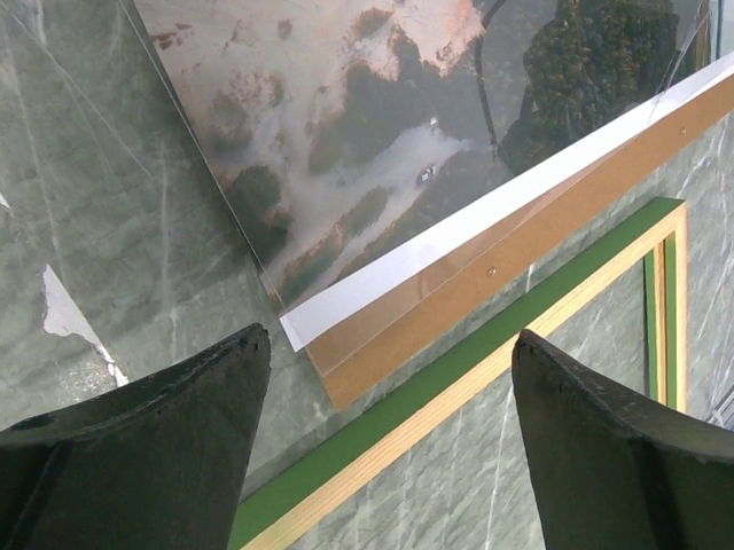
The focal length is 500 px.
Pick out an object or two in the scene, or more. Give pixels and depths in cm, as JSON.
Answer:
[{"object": "board", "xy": [523, 245], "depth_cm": 25.2}]

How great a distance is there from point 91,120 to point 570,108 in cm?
21.0

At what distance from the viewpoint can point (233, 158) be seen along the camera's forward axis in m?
0.16

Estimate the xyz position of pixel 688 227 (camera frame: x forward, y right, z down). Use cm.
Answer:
(36.5, 25.2, -3.7)

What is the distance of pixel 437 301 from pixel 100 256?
0.447ft

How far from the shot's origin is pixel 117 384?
0.539ft

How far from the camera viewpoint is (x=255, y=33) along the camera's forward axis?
0.15 m

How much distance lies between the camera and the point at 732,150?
0.37 meters

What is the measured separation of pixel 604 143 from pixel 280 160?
0.635 feet

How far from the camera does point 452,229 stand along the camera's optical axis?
0.22m

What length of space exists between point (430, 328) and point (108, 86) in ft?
0.51

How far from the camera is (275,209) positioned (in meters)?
0.17

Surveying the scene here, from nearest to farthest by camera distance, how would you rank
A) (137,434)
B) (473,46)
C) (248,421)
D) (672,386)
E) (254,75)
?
(137,434)
(248,421)
(254,75)
(473,46)
(672,386)

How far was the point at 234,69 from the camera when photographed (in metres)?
0.15

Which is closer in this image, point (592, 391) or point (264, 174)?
point (592, 391)

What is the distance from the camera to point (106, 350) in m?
0.16

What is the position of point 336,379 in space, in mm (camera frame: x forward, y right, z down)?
(206, -12, 43)

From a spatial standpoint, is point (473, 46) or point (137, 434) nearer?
point (137, 434)
